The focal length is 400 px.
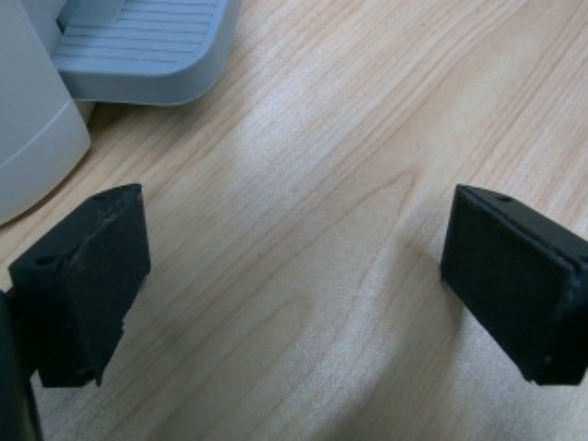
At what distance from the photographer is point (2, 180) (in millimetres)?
89

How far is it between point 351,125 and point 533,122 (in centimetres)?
5.8

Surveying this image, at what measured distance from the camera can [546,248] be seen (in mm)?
68

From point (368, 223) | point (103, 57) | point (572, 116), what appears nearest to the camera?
point (103, 57)

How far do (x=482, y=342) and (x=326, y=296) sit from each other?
1.54 inches

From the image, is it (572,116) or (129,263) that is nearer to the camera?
(129,263)

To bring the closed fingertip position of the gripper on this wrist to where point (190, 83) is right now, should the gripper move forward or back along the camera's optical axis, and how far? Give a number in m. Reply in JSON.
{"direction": "back", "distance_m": 0.019}

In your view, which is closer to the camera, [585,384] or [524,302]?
[524,302]

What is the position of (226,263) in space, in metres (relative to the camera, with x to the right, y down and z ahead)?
(-0.018, 0.011, 0.103)

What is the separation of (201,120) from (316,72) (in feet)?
0.137

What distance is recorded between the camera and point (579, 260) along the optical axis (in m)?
0.064

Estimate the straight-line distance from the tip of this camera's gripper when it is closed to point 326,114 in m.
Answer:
0.038

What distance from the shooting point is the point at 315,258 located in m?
0.105

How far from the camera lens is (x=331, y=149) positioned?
0.120 meters

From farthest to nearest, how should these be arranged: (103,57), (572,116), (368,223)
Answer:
(572,116) → (368,223) → (103,57)

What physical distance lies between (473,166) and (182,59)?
8.7cm

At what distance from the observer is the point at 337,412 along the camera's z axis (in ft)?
0.296

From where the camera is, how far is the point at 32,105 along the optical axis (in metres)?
0.083

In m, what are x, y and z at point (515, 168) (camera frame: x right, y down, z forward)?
(0.065, -0.015, 0.121)

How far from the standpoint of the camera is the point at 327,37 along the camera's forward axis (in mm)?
140

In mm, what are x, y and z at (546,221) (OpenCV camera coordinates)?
(47, 0, 76)

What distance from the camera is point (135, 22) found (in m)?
0.095

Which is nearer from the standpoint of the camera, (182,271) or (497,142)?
(182,271)

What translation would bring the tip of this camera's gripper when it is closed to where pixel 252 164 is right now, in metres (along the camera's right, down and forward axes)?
(-0.015, -0.018, 0.004)

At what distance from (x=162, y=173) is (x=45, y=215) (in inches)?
1.32

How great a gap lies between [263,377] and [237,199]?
0.047 meters

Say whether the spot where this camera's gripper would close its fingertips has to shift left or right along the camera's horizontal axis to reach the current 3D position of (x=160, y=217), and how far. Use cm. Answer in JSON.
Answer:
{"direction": "left", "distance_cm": 4.0}
